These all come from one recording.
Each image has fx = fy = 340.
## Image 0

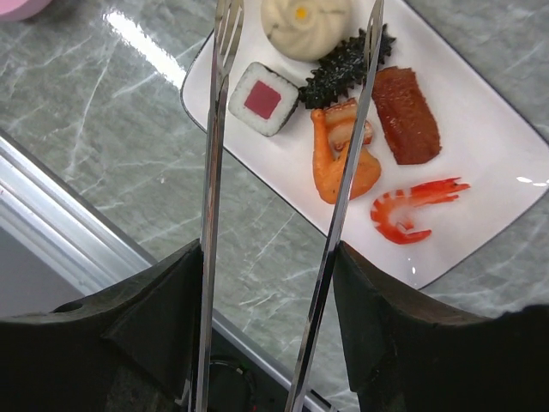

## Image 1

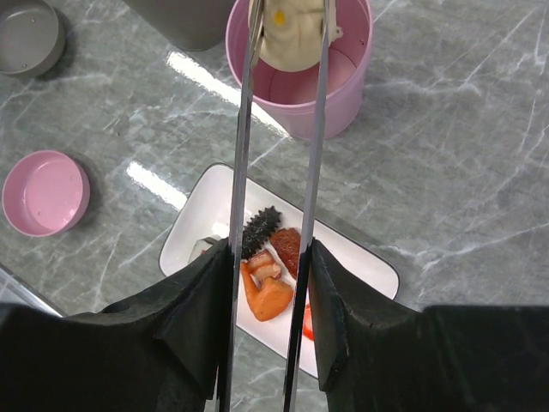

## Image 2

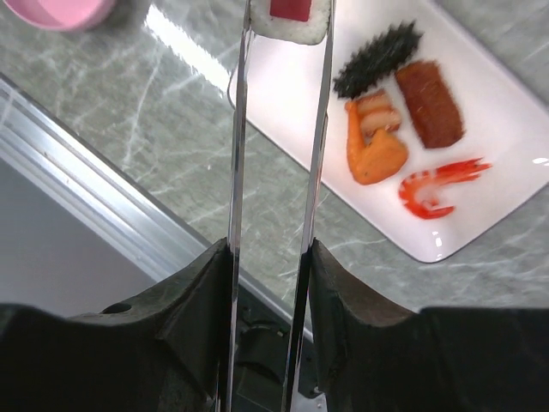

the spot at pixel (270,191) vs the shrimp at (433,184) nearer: The shrimp at (433,184).
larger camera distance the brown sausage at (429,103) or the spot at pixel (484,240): The spot at pixel (484,240).
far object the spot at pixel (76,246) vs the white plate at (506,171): The spot at pixel (76,246).
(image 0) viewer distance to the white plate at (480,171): 24.7 centimeters.
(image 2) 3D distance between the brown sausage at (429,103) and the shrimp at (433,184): 6.9 centimeters.
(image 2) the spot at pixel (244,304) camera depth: 40.2 centimeters.
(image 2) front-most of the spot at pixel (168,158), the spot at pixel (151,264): The spot at pixel (168,158).
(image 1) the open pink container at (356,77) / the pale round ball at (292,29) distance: 7.7 centimeters.
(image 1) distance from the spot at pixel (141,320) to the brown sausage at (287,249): 31.7 centimeters.
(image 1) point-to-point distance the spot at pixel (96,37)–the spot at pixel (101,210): 22.6 centimeters.
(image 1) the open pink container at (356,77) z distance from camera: 23.8 centimeters.
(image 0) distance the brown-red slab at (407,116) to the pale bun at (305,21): 9.4 centimeters.
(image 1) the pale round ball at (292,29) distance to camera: 17.8 centimeters.
